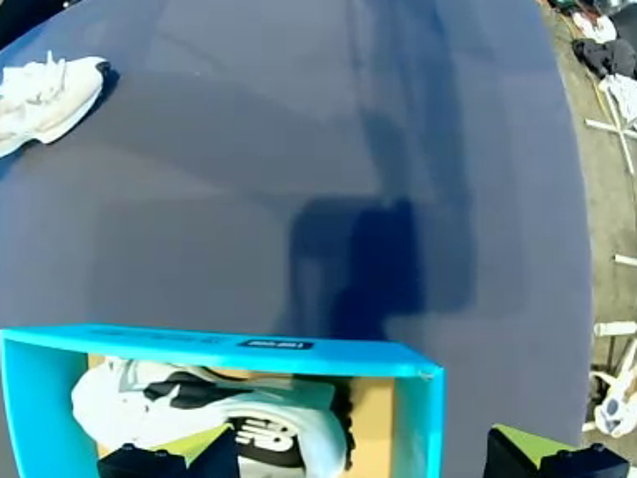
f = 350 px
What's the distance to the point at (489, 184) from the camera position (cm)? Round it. 35
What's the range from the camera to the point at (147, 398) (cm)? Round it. 25
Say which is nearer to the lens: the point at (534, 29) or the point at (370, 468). point at (370, 468)
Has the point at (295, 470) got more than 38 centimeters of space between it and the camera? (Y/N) N
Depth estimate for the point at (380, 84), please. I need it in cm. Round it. 38
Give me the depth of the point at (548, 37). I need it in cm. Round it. 40
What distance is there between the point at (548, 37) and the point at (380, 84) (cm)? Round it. 31
